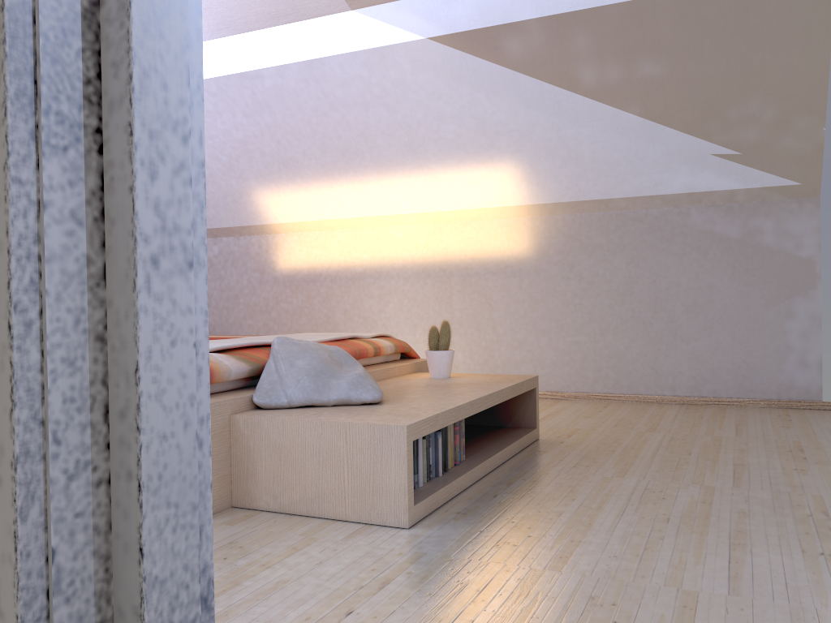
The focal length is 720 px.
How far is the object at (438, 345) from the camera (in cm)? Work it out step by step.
Endpoints: (433, 325), (442, 378)
True size: about 25.7 cm
Size in pixels = sqrt((442 - 433)^2 + (378 - 325)^2) = 54 px
Depth = focal length * true size / size in pixels = 720 * 25.7 / 54 = 342.7 cm
